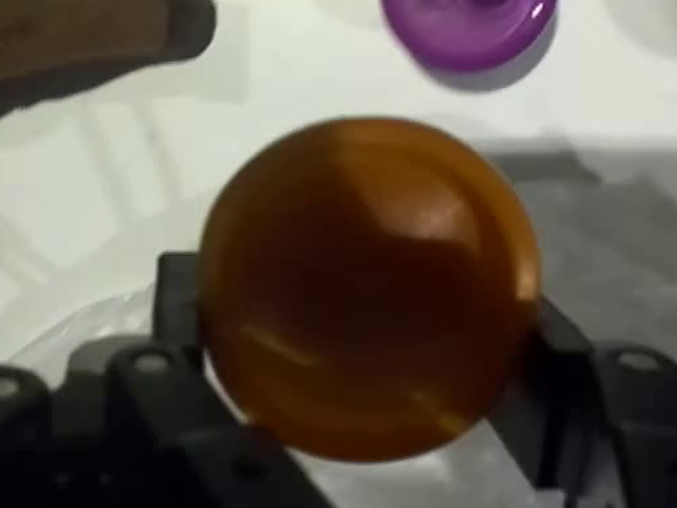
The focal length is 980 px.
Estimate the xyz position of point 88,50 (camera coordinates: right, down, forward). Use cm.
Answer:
(-7.4, -6.1, 28.2)

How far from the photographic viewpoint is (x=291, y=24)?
0.321m

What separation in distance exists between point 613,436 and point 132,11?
218 mm

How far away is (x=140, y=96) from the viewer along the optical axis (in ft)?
1.088

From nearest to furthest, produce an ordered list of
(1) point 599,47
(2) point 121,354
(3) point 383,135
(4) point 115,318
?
(2) point 121,354 → (3) point 383,135 → (1) point 599,47 → (4) point 115,318

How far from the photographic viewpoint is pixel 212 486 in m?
0.095

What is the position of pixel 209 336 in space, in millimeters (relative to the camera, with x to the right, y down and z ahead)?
(-20, 13, 150)

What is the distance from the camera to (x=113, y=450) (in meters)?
0.116

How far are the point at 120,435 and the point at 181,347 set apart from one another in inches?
0.75

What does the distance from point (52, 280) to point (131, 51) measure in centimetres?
10.5

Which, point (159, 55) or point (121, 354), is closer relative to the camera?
point (121, 354)

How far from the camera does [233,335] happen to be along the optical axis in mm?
149

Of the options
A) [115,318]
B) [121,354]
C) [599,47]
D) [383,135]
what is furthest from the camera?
[115,318]

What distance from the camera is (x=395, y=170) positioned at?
0.147 metres

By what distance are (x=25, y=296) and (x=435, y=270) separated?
24.6 centimetres

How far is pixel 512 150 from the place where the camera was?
1.073ft

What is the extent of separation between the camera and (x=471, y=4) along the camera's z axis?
25.8cm

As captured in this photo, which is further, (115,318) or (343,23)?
(115,318)

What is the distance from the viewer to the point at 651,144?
1.061 feet

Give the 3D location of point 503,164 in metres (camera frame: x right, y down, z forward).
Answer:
(0.052, -0.029, 0.329)

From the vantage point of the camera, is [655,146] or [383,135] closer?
[383,135]

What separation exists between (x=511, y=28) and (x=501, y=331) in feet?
0.426

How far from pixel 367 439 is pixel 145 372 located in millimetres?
40
